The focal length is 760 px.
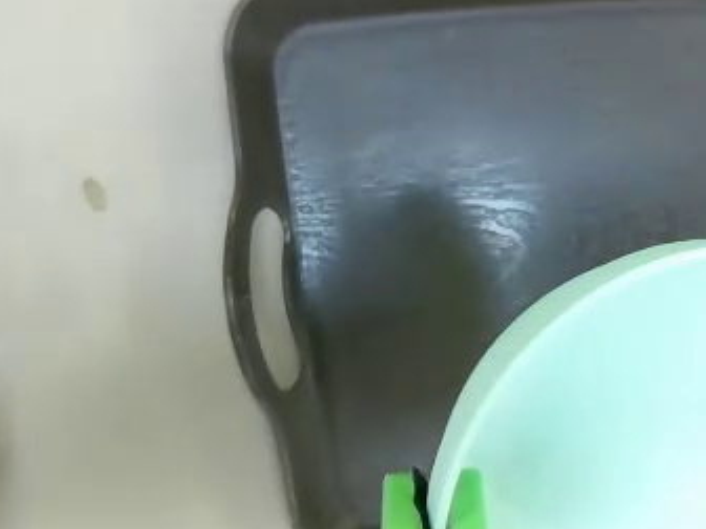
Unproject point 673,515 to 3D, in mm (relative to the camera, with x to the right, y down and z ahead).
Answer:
(83, 66, 180)

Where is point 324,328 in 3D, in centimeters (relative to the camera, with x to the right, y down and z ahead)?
(-1.3, 3.0, 35.9)

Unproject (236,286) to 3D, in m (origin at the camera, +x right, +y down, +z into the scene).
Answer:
(-0.054, 0.010, 0.350)

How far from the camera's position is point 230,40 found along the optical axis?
1.093 feet

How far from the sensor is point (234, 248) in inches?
13.68

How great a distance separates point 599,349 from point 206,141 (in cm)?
22.7

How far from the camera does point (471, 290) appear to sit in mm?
362

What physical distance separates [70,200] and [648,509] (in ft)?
0.900

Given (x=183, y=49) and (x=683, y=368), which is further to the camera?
(x=183, y=49)

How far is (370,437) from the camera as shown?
37.0 cm

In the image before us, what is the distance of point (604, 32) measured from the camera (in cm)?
36.3

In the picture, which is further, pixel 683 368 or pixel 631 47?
pixel 631 47

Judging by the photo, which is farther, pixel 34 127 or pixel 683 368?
pixel 34 127

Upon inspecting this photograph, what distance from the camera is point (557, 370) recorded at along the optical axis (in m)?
0.167

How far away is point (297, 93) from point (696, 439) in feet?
0.779

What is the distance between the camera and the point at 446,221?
0.360 m

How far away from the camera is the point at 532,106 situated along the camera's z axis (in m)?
0.363

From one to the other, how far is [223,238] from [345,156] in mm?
68

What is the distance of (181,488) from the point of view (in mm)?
361

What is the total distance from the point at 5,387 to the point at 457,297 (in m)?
0.223

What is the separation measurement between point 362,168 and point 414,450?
0.462ft
